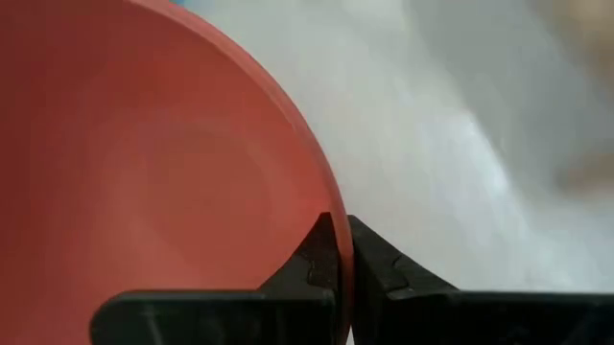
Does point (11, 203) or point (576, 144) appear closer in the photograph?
point (11, 203)

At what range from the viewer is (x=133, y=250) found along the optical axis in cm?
14.7

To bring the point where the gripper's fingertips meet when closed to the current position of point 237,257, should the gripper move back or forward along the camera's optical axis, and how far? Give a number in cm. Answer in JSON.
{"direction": "forward", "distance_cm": 3.1}

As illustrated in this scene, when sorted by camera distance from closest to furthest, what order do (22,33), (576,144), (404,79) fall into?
(22,33) → (576,144) → (404,79)

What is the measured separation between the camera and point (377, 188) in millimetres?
367

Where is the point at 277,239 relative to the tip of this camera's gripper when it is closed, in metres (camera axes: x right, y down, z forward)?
(-0.025, 0.009, 0.022)

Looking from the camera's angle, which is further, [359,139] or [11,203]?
[359,139]

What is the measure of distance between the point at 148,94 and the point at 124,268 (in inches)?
3.34

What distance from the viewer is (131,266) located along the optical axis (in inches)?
5.81

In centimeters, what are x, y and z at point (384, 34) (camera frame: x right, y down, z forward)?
(9.4, -18.1, 40.1)

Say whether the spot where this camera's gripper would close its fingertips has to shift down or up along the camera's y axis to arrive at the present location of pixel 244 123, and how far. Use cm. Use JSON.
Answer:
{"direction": "up", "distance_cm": 3.8}

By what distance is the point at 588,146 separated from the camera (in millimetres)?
290

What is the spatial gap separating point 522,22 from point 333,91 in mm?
223

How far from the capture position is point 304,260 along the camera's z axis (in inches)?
2.79

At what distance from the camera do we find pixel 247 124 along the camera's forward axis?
121 millimetres

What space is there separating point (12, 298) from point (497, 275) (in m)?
0.354

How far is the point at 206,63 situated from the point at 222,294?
0.092m

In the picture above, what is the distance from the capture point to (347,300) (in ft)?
0.273

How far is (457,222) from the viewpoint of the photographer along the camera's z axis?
32.5 cm

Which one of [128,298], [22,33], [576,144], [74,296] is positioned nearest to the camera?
[128,298]

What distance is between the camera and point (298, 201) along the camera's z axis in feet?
0.403

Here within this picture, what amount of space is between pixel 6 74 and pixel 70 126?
0.081 ft

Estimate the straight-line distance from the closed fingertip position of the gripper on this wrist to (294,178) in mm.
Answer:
27

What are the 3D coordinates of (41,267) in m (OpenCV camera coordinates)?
(-0.118, 0.041, 0.134)

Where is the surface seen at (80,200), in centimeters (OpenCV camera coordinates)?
(-10.4, 1.2, 13.8)

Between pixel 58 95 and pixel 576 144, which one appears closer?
pixel 58 95

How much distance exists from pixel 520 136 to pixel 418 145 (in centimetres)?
10.0
